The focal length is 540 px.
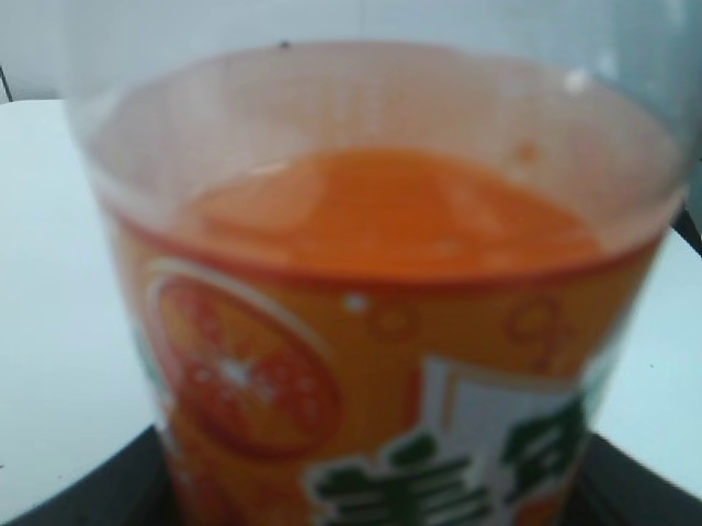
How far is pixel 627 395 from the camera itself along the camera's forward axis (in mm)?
215

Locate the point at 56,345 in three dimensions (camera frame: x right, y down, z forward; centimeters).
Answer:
(-13.0, 4.5, 24.1)

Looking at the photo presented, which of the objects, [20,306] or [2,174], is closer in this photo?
[20,306]

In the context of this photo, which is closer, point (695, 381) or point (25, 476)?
point (25, 476)

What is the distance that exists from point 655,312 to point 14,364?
28.7cm

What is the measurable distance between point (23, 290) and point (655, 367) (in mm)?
296

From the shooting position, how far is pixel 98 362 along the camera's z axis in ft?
0.762

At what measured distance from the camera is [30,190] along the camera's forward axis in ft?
1.189

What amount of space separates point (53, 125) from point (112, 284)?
249 millimetres

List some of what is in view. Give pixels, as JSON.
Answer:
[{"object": "bottle", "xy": [373, 330]}]

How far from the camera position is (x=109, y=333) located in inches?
9.73

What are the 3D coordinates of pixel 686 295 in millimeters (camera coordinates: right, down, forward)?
(163, 24, 265)

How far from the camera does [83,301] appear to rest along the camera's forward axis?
26.6 centimetres

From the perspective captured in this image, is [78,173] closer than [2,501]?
No

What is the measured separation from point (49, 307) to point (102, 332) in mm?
37

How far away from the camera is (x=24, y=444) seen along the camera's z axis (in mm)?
198

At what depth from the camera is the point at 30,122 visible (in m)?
0.463

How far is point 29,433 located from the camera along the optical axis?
20.2cm
